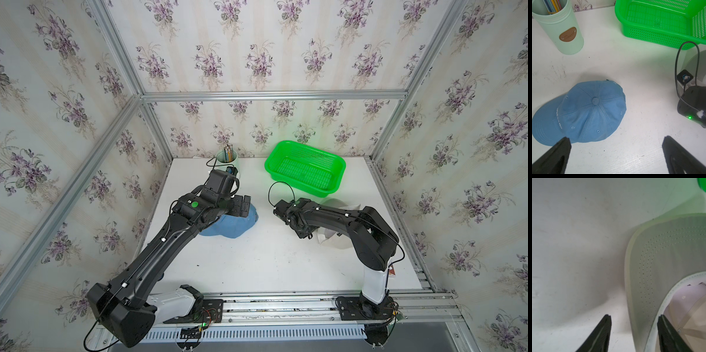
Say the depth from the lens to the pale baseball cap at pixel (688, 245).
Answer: 10.7 cm
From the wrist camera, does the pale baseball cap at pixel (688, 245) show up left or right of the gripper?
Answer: right
